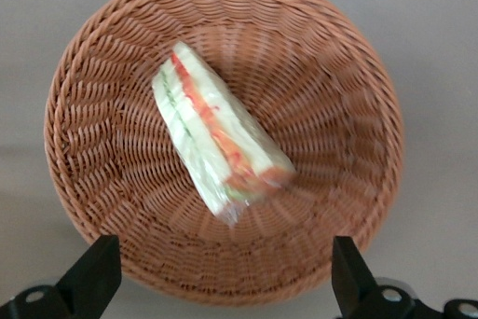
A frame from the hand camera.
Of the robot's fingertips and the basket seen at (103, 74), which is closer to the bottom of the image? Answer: The robot's fingertips are closer to the bottom edge than the basket seen at (103, 74).
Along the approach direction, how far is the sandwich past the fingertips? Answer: 8.3 centimetres in the pointing direction.
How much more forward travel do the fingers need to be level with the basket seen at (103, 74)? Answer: About 15.3 centimetres along the axis.
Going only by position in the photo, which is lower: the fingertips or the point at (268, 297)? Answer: In the photo, the point at (268, 297) appears lower than the fingertips.
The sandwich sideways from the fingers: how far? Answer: It comes to 1.2 centimetres left.
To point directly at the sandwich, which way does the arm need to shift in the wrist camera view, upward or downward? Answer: That's a move up.
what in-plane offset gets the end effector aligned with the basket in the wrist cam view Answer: Jog 11.4 centimetres left and 7.1 centimetres up.
